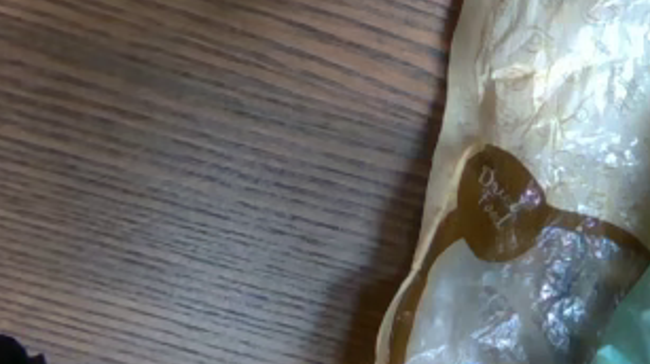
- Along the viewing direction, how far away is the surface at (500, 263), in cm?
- ~13.5 centimetres
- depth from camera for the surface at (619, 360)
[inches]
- ~4.7 inches
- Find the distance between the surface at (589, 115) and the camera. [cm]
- ~12.0 centimetres
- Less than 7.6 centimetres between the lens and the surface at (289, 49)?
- no
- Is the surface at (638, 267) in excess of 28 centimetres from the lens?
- no
